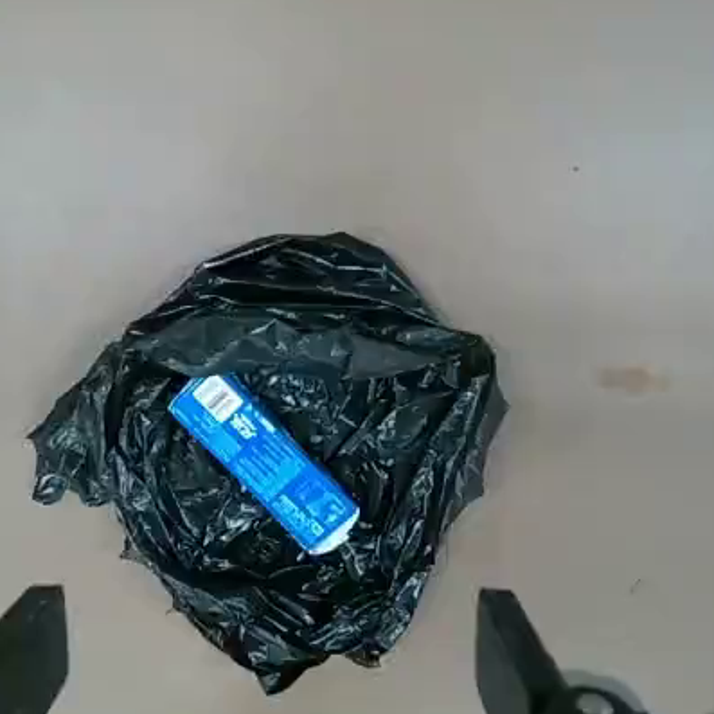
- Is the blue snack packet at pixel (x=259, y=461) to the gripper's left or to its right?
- left
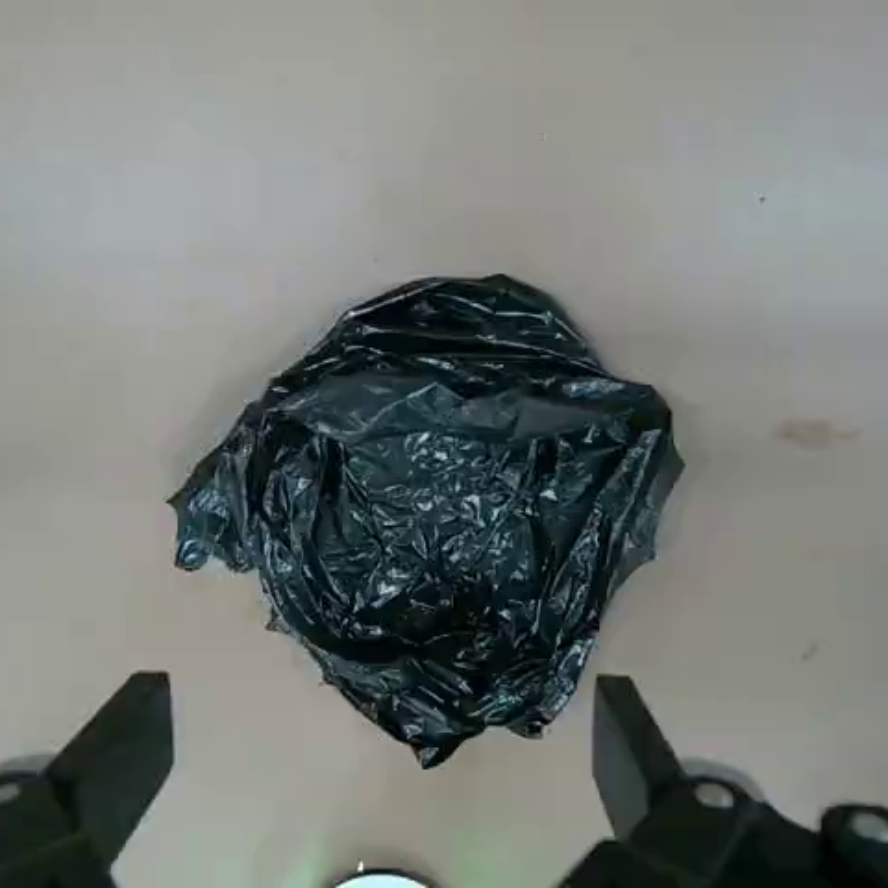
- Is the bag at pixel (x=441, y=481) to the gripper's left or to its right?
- right
